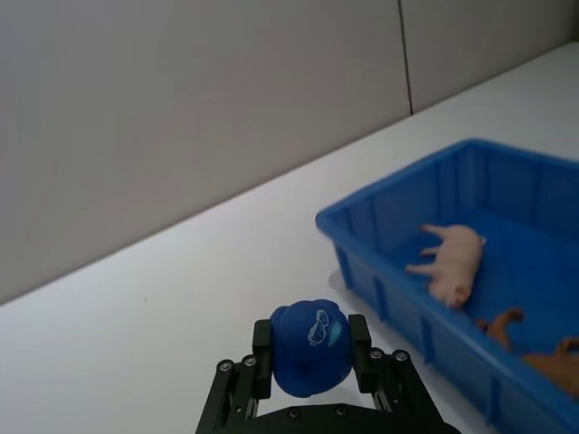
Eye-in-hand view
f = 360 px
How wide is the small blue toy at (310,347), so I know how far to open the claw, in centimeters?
approx. 3.5 cm
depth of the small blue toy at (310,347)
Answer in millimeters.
approx. 153 mm
